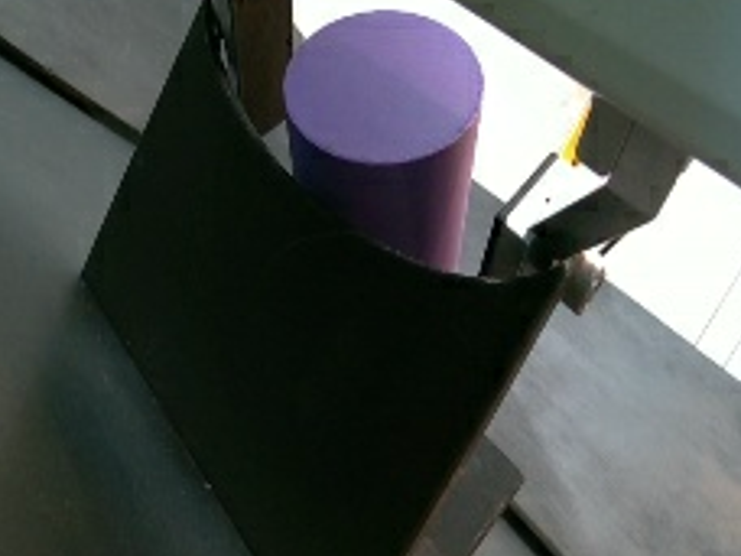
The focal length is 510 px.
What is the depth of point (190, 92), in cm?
14.5
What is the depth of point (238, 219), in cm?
12.9
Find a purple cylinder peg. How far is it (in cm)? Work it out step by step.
Location: (381, 108)
Edge pixels: (289, 122), (472, 147)
Apparent size = √((472 - 289)² + (147 - 122)²) = 185 px
Actual size ≈ 4.3 cm
Depth = focal length · actual size / apparent size = 510 · 4.3 / 185 = 11.9 cm
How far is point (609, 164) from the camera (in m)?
0.089
